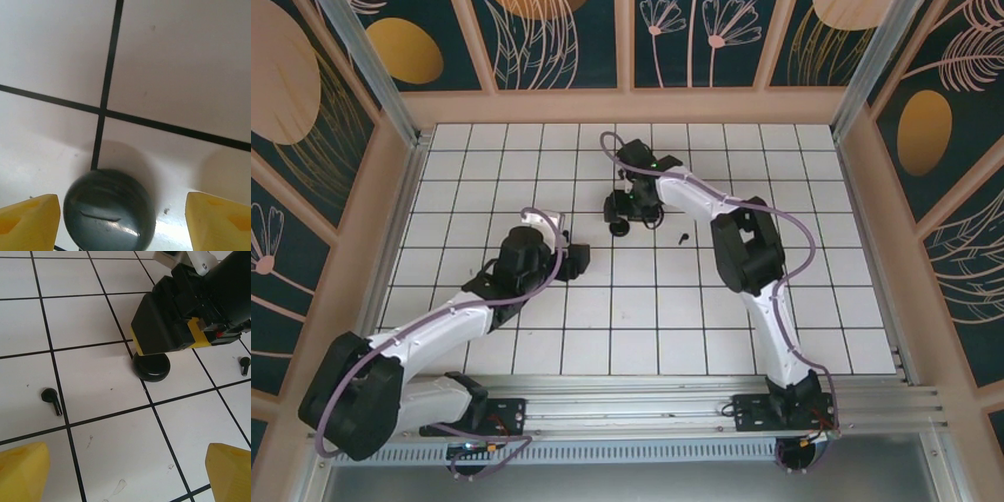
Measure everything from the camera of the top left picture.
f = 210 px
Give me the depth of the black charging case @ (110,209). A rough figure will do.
Seen from the camera, the black charging case @ (110,209) lies at a depth of 10 cm.
